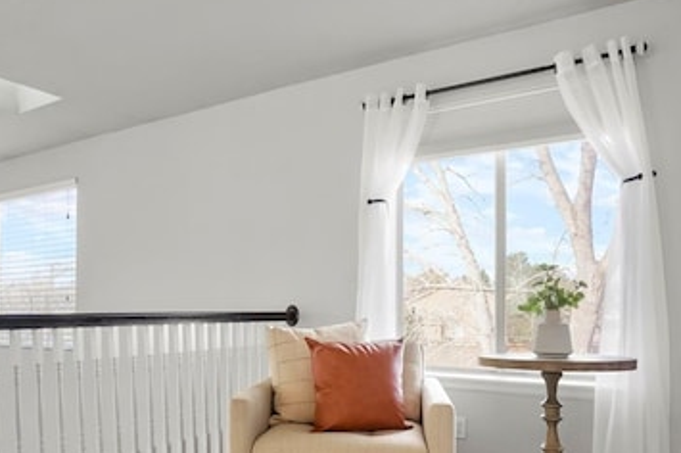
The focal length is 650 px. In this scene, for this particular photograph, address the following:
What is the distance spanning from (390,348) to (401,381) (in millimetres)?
148

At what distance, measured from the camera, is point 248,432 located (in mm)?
2469

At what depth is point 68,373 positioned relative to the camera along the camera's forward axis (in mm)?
4751

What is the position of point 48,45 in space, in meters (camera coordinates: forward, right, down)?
(3.27, -1.51, -0.94)

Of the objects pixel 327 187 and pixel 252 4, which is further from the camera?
pixel 327 187

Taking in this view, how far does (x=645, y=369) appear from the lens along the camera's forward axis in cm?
292

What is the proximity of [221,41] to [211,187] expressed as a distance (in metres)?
1.20

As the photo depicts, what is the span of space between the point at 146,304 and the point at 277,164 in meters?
1.49

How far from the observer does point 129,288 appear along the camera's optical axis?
4708 millimetres

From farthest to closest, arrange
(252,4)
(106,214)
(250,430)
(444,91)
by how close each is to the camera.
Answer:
(106,214), (444,91), (252,4), (250,430)

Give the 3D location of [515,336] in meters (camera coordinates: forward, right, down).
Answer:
(3.43, 0.87, 0.57)

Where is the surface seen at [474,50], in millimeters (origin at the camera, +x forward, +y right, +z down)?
(3572, 660, -882)

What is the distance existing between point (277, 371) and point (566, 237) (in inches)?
61.7

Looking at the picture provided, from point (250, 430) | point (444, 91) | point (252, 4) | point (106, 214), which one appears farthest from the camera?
point (106, 214)

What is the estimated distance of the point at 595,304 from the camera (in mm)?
3246

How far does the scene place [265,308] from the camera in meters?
4.03

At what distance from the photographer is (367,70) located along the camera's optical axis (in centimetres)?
385

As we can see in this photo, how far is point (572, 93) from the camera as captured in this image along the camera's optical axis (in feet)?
10.6

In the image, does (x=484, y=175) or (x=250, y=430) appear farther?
(x=484, y=175)

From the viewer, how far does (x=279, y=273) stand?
4007 millimetres

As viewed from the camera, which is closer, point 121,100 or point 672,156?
point 672,156

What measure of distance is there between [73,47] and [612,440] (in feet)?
10.5

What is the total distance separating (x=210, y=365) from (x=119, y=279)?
1841mm
